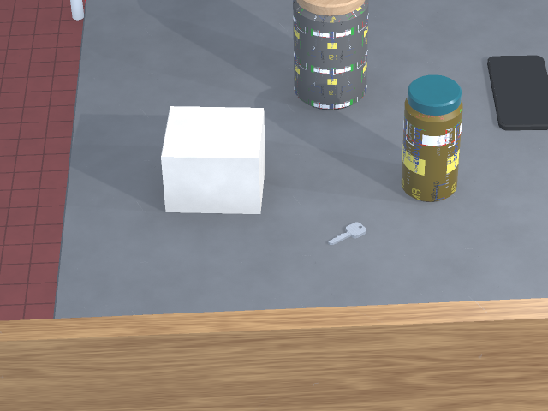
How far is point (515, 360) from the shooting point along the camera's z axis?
3.531 ft

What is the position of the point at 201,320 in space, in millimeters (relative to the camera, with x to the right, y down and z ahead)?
(-50, 80, 1056)

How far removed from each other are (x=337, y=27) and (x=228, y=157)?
0.221m

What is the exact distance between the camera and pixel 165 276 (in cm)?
158.7

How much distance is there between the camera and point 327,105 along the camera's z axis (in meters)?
1.790

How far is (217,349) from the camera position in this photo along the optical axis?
1.058m

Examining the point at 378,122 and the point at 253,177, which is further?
the point at 378,122

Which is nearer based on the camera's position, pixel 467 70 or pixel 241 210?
pixel 241 210

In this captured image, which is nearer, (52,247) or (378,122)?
(378,122)

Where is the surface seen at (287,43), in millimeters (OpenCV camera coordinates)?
(17, -203, 1910)

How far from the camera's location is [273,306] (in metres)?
1.550

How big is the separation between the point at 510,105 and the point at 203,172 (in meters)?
0.396

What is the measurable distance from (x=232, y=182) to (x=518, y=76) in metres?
0.413

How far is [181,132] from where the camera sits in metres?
1.645

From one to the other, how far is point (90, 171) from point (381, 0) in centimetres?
48.9

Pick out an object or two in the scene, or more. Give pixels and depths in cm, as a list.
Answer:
- jar [431,138]: 160.5 cm
- box [214,160]: 161.4 cm

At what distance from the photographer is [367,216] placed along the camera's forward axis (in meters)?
1.654

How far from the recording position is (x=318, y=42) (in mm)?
1736
